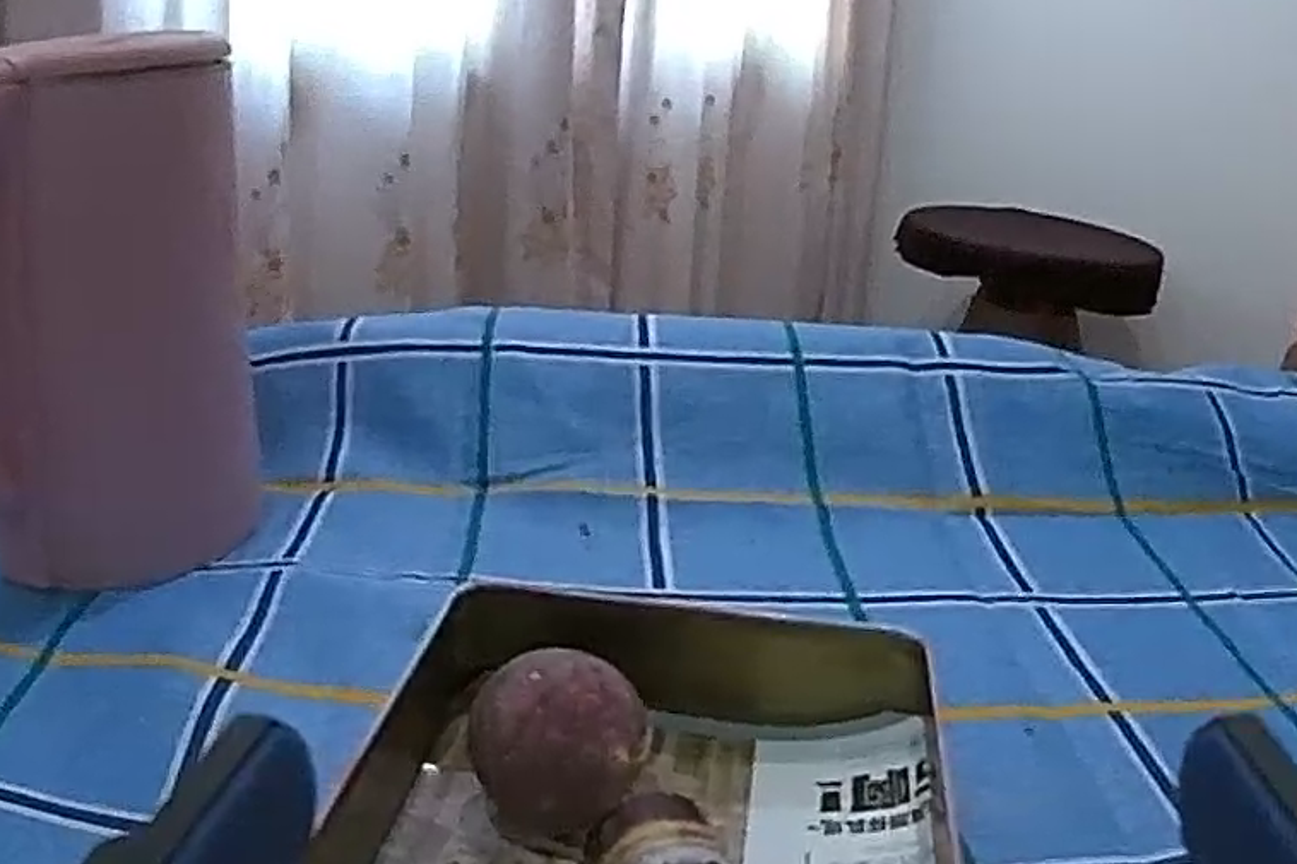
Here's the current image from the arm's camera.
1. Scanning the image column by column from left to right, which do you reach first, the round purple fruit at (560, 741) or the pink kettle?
the pink kettle
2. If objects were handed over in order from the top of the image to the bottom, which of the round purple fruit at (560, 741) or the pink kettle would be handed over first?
the pink kettle
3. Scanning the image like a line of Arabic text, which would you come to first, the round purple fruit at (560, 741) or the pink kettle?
the round purple fruit
